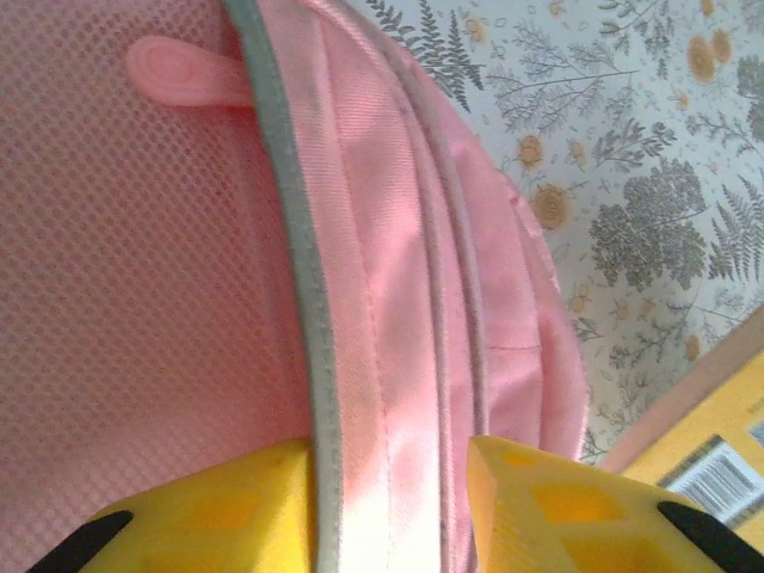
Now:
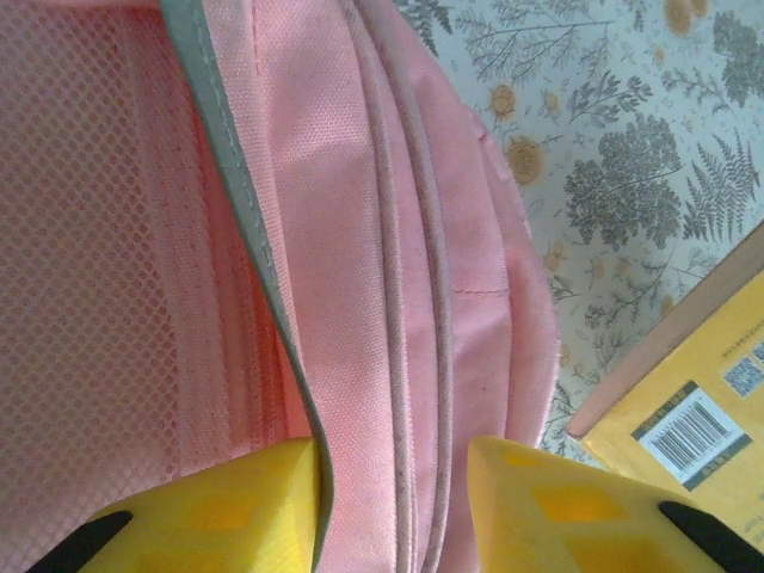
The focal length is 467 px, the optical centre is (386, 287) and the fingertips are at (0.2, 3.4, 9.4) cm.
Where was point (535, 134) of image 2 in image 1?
[561, 181]
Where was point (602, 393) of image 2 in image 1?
[627, 442]
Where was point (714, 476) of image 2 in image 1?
[742, 528]
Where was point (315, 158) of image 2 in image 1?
[376, 237]
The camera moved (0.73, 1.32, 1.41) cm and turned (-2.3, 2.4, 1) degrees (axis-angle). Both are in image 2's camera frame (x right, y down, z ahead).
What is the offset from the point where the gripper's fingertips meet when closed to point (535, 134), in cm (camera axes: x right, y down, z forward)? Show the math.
In image 1: (561, 181)
Lens distortion: small
Corrected for the turn = (561, 181) rotated by (2.3, -2.4, -1) degrees = (539, 160)
Parallax in y = 160 - 134 = 26 px
Pixels from centre = 160 - 287 = -127 px
Depth = (focal length × move down - pixels from centre × move ahead) / parallax = (467 × 1.32 - (-127) × 1.41) / 26 = (616.44 - (-179.07)) / 26 = 795.51 / 26 = 30.6 cm
Right of the camera ≈ 9.9 cm
Down from the camera ≈ -10.1 cm
From the fingertips = (right, down, depth) - fingertips = (9.9, -10.1, 30.6) - (0.2, 3.4, 9.4) = (9.7, -13.5, 21.2) cm
If I closed now, would that point be between the fingertips? no
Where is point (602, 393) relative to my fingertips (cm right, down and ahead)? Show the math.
In image 1: (627, 442)
Lens distortion: small
Corrected for the turn = (627, 442) rotated by (2.3, -2.4, -1) degrees = (602, 415)
Parallax in y = 415 - 393 = 22 px
Pixels from centre = 415 - 287 = 128 px
Depth = (focal length × move down - pixels from centre × move ahead) / parallax = (467 × 1.32 - 128 × 1.41) / 22 = (616.44 - 180.48) / 22 = 435.96 / 22 = 19.8 cm
Right of the camera = (x - centre x) × depth / focal length = (602 - 386) × 19.8 / 467 = 9.2 cm
Down from the camera = (y - centre y) × depth / focal length = (393 - 287) × 19.8 / 467 = 4.5 cm
From the fingertips = (right, down, depth) - fingertips = (9.2, 4.5, 19.8) - (0.2, 3.4, 9.4) = (9.0, 1.1, 10.4) cm
If I closed now, would that point be between the fingertips? no
